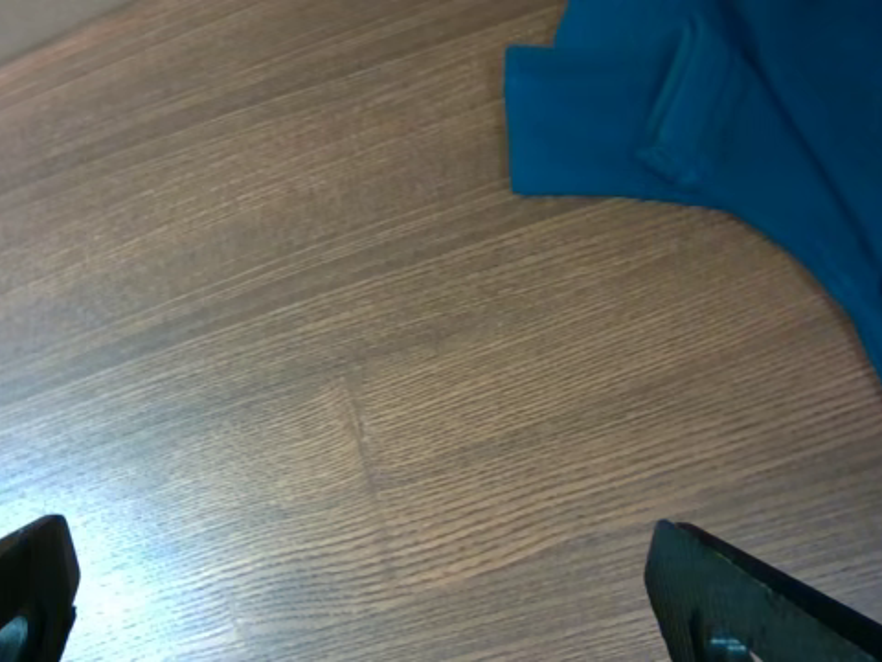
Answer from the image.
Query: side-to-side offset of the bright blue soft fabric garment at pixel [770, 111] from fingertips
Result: Probably 18.0 centimetres right.
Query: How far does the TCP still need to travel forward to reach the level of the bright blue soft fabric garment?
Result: Around 21.7 centimetres forward.
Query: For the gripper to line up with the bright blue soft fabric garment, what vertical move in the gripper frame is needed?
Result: Should be 5.0 centimetres up.
